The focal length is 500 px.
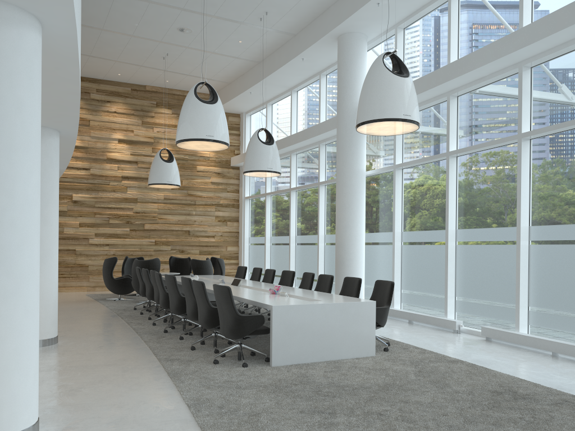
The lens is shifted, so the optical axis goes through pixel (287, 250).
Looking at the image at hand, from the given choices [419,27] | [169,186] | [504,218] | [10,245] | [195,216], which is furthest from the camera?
[195,216]

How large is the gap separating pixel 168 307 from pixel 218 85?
31.9ft

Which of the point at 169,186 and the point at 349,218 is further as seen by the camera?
the point at 169,186

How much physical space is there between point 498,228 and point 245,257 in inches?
413

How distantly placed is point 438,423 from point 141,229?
13753 mm

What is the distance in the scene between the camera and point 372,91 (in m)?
6.58

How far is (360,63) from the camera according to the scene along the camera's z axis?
35.7ft

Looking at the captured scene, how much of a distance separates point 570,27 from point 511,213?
2721 millimetres

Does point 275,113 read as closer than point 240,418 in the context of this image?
No

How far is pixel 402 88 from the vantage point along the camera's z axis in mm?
6503

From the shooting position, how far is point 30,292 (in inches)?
143

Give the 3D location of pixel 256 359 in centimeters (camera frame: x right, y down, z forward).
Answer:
(-40, 139, 631)

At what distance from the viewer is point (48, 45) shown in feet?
13.6

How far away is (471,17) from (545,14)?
1606 millimetres

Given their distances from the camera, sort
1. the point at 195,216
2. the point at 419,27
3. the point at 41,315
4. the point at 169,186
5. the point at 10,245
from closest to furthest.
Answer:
1. the point at 10,245
2. the point at 41,315
3. the point at 419,27
4. the point at 169,186
5. the point at 195,216

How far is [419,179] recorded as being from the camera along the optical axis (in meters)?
9.98

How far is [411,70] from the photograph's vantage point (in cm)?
1022

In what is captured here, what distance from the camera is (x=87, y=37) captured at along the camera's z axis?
41.2ft

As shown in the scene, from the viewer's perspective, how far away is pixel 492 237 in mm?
8232

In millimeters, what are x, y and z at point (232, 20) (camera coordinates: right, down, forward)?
(-1269, -5322, 11542)

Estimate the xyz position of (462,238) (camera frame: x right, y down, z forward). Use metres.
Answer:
(3.12, -0.21, 8.86)

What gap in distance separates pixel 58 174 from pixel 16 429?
183 inches

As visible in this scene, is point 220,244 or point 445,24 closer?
point 445,24
